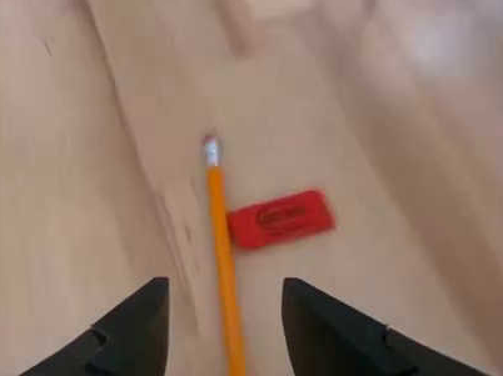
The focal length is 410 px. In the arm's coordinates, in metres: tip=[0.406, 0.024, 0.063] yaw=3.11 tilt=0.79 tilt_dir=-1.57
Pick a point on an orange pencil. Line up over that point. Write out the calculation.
Orange pencil: at (233, 325)
Spot straight below the gripper: (222, 335)
Gap right in the picture ≈ 0.005 m
Gap up in the picture ≈ 0.004 m
Picture right, in the arm's axes = (cos(yaw), sin(yaw)) = (cos(3.11), sin(3.11)) = (-1.000, 0.032)
Picture up, in the arm's axes = (-sin(yaw), cos(yaw)) = (-0.032, -1.000)
Move = gap right × picture right + gap up × picture up = 0.005 × (-1.000, 0.032) + 0.004 × (-0.032, -1.000) = (-0.005, -0.004) m
Goal = tip + move = (0.406, 0.024) + (-0.005, -0.004) = (0.401, 0.020) m
Distance to move = √((-0.005)² + (-0.004)²) = 0.006 m
Lined up before the move (within 0.02 m)? 0.006 < 0.02, so yes
